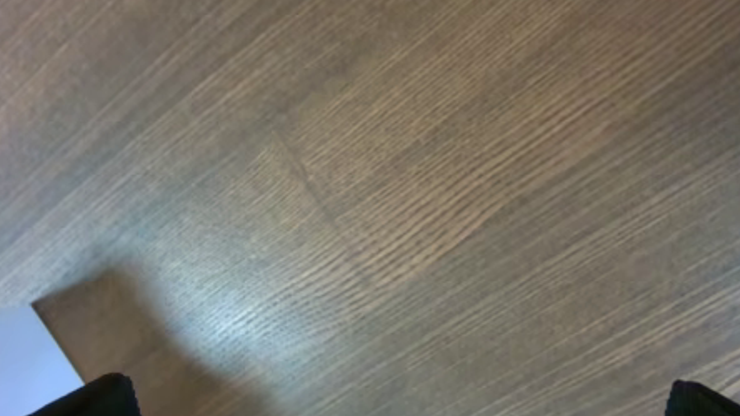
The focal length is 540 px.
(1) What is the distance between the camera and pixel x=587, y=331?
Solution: 244 mm
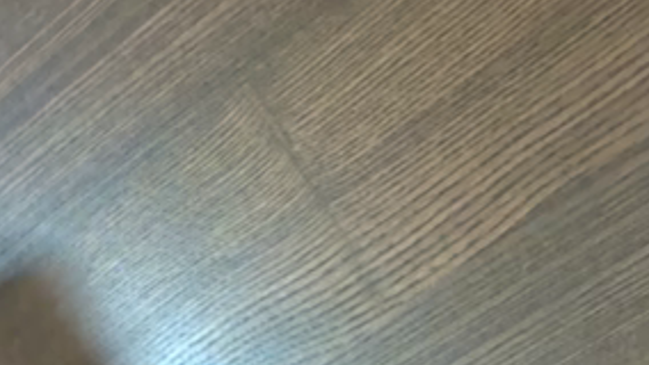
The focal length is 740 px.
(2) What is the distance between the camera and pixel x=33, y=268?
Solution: 318 mm
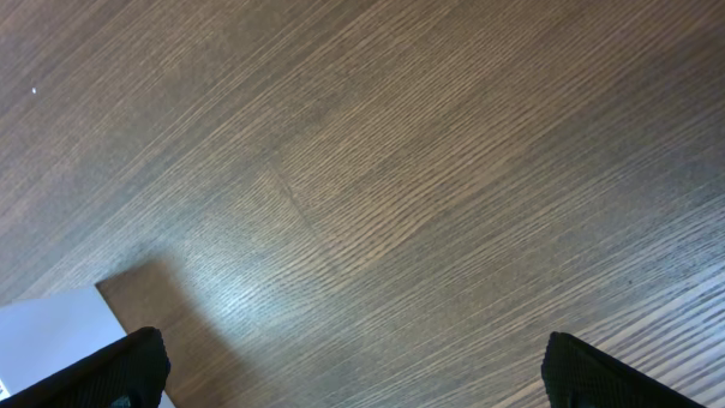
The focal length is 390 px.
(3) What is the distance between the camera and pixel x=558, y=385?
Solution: 89 mm
